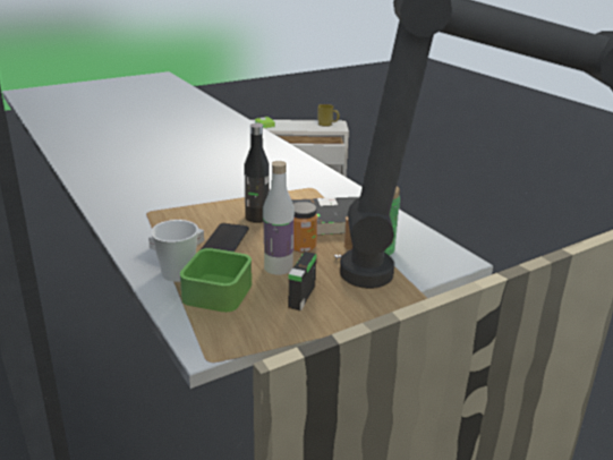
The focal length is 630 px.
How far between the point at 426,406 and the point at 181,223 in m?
0.609

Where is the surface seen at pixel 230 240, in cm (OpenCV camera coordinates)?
(-16.7, 2.3, 138.9)

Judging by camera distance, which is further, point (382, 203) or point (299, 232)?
point (299, 232)

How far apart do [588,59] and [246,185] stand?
2.466 feet

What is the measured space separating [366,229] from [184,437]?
124.1 cm

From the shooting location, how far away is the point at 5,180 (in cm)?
72.9

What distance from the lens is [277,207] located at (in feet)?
4.003

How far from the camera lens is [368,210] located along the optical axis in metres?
1.194

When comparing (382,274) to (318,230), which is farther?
(318,230)

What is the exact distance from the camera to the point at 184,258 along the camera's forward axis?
1.228m

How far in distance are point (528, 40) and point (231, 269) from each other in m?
0.683

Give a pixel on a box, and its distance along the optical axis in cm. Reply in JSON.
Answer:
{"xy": [301, 281], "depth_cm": 114.8}

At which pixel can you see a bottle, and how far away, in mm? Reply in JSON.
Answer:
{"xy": [256, 176], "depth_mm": 1427}

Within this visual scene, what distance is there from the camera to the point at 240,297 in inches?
46.74

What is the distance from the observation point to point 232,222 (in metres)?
1.484

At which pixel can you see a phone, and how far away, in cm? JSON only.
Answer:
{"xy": [226, 237], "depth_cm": 140.2}

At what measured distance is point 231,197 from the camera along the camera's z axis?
5.272 ft

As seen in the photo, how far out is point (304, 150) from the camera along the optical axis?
2.904 meters

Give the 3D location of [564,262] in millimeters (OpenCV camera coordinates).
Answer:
(395, 49, 977)

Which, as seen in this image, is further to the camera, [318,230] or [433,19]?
[318,230]
